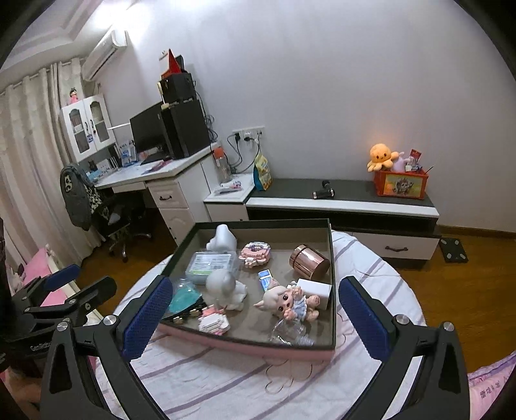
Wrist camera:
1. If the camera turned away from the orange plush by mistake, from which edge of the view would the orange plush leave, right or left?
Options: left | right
right
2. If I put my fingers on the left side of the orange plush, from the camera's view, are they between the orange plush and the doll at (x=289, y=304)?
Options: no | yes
yes
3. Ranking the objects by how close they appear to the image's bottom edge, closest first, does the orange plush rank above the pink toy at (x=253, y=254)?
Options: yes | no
no
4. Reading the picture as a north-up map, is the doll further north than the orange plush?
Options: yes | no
no
